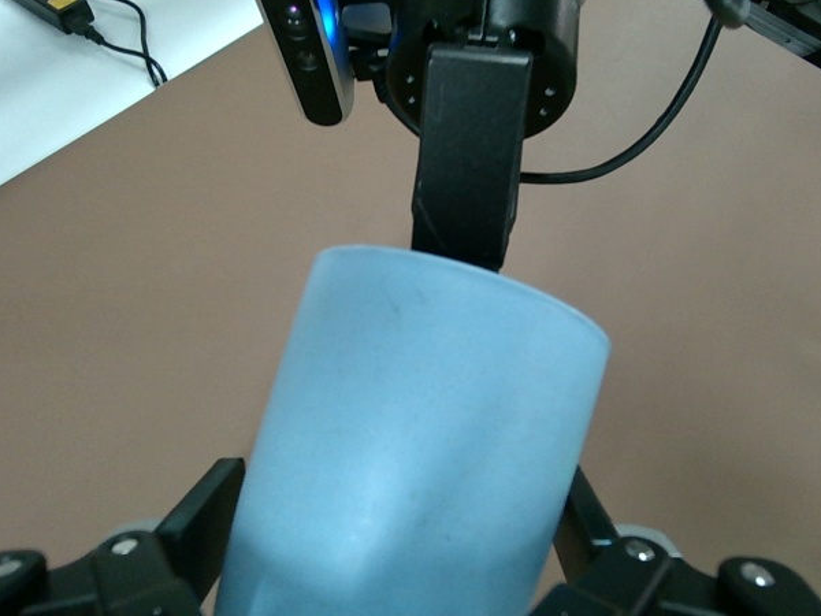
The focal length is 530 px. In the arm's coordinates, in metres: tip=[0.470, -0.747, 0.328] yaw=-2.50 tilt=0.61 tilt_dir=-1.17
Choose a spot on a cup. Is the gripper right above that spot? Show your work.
Cup: at (427, 440)
Going straight down, the gripper lands at: (396, 493)
Offset right in the picture ≈ -0.001 m
Offset up in the picture ≈ 0.001 m
Picture right, in the arm's axes = (cos(yaw), sin(yaw)) = (cos(-2.50), sin(-2.50)) = (-0.801, -0.598)
Picture up, in the arm's axes = (-sin(yaw), cos(yaw)) = (0.598, -0.801)
Move = offset right × picture right + offset up × picture up = -0.001 × (-0.801, -0.598) + 0.001 × (0.598, -0.801) = (0.001, 0.000) m
Goal = tip + move = (0.470, -0.747) + (0.001, 0.000) = (0.471, -0.747) m
Distance to move = √(0.001² + 0.000²) = 0.001 m
Lined up (within 0.02 m)? 0.001 < 0.02, so yes
